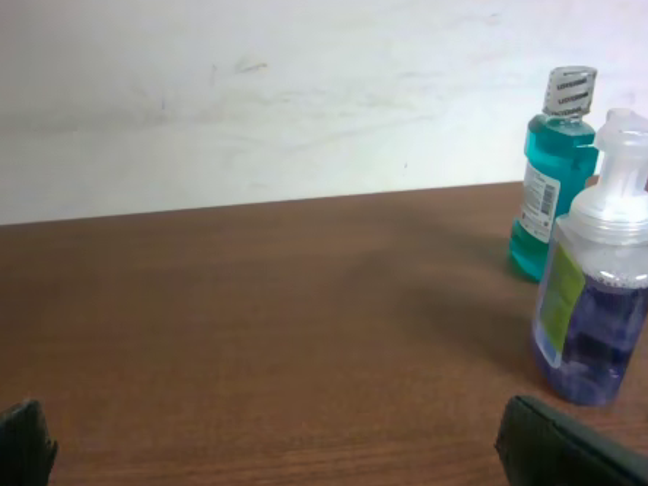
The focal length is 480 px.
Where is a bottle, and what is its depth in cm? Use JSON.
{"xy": [604, 270], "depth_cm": 26.3}
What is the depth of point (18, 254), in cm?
56.7
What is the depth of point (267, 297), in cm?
44.2
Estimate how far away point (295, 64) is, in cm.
54.6
